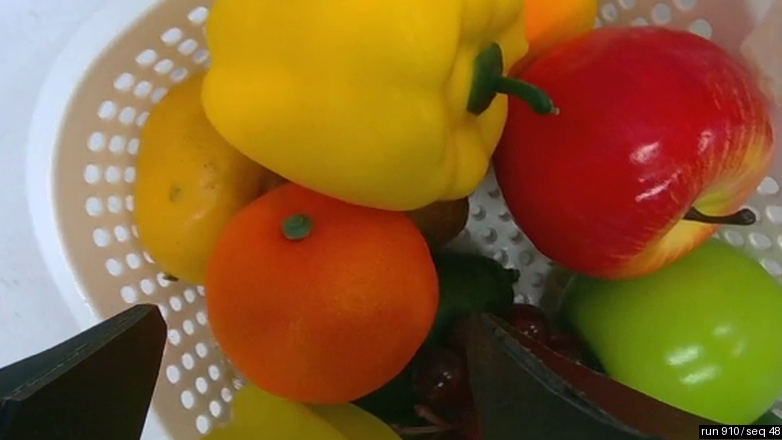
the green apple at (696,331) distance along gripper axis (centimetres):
2.2
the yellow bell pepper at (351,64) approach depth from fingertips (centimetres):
4.1
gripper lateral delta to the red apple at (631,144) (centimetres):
8.6 to the right
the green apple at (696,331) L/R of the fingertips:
right
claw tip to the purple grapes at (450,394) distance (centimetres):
7.5
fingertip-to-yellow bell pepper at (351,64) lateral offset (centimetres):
0.9 to the right
